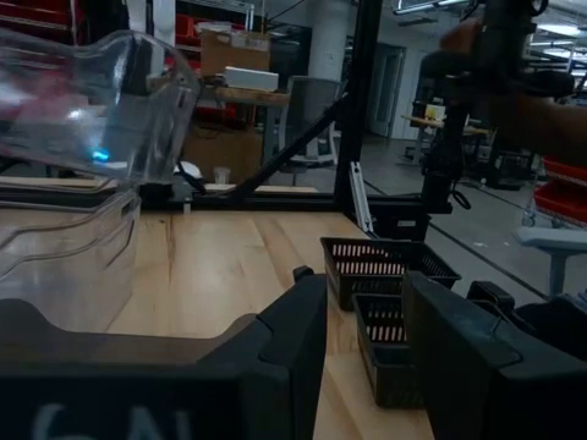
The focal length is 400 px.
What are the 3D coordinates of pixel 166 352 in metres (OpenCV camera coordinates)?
(-0.114, 0.121, 0.372)

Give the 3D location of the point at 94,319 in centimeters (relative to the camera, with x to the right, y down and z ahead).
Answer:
(-17.4, 8.8, 36.7)

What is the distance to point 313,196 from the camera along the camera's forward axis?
2.682 feet

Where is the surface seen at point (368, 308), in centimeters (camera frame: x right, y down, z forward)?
(8.1, 9.5, 41.8)

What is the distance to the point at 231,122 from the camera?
252.1 centimetres

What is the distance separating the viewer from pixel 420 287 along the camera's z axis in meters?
0.090

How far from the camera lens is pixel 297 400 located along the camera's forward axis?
65 mm

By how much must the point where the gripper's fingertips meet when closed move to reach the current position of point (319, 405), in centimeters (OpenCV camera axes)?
(0.1, 13.6, 22.3)

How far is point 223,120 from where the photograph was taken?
2.522 meters

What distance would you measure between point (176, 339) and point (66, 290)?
4.21 inches

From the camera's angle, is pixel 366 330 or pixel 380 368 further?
pixel 366 330

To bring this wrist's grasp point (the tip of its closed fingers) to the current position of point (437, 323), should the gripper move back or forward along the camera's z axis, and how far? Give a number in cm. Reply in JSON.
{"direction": "back", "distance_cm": 3.0}

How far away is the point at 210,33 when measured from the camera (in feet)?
7.108

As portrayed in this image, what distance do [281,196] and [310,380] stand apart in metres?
0.735

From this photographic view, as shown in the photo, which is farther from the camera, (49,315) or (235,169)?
(235,169)

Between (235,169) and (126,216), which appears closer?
(126,216)

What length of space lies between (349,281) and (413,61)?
4502 millimetres

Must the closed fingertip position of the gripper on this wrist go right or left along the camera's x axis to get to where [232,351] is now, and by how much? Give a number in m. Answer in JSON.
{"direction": "left", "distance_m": 0.031}

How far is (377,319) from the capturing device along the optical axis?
41.8cm

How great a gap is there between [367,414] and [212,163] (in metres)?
2.226

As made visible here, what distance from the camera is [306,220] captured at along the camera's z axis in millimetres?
738

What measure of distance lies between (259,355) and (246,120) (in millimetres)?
2544

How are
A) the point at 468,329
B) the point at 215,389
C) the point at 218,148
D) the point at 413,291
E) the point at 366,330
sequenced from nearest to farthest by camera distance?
the point at 215,389 → the point at 468,329 → the point at 413,291 → the point at 366,330 → the point at 218,148

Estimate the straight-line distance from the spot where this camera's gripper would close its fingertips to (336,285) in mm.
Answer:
376

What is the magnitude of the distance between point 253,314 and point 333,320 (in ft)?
0.293

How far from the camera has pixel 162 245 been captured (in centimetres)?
59.1

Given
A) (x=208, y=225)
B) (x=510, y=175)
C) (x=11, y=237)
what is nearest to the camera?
(x=11, y=237)
